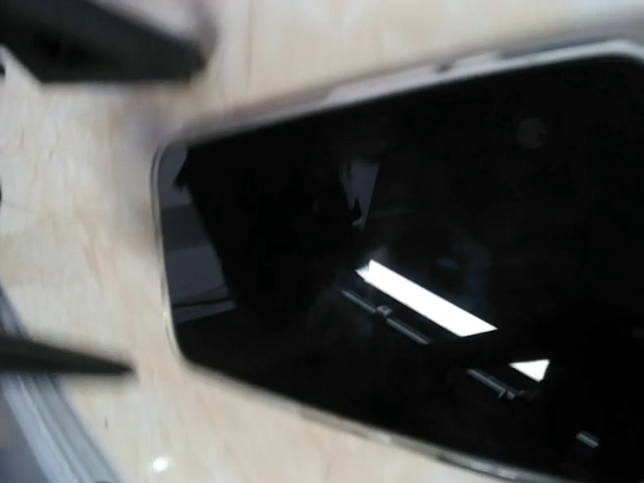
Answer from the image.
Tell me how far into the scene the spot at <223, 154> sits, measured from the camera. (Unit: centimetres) 14.7 cm.
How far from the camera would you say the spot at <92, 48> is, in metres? 0.146 m.
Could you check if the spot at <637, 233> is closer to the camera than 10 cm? Yep.
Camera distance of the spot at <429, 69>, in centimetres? 9.9 cm.
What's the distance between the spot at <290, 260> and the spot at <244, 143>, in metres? 0.035 m.
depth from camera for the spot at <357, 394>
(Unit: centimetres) 12.3 cm.
